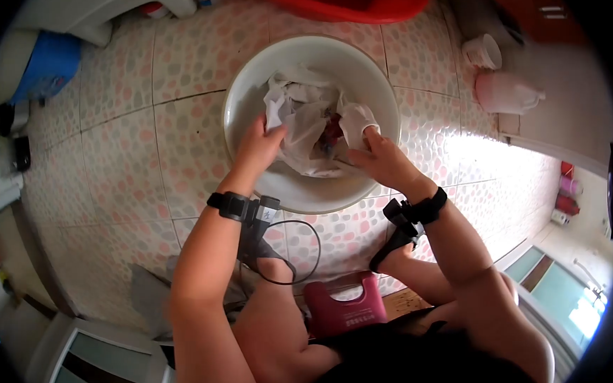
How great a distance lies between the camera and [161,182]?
456 mm

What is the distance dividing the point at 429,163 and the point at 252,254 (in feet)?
1.865

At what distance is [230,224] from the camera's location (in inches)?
10.95

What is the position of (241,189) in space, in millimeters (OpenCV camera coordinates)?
(-88, -3, 287)

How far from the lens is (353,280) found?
2.124 ft

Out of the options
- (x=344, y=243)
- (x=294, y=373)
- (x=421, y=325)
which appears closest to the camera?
(x=294, y=373)

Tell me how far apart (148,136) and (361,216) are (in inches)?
23.69

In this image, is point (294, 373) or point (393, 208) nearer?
point (294, 373)

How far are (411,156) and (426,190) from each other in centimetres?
33.2

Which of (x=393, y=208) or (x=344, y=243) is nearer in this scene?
(x=393, y=208)

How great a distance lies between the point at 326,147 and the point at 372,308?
434 millimetres

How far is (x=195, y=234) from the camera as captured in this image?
26.2cm

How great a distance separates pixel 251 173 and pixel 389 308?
668 mm

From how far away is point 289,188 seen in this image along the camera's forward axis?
0.446 metres

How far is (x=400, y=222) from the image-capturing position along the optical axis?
1.071 ft

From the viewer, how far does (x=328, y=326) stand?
47.4 cm

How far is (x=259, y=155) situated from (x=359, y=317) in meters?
0.465

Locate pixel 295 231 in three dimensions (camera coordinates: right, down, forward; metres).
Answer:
(-0.028, 0.106, 0.561)

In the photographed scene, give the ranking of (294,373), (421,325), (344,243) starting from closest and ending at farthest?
1. (294,373)
2. (421,325)
3. (344,243)

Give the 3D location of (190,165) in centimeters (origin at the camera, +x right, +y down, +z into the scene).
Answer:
(-27.3, -6.2, 45.8)

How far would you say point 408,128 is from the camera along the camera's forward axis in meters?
0.536

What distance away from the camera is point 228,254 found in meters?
0.277
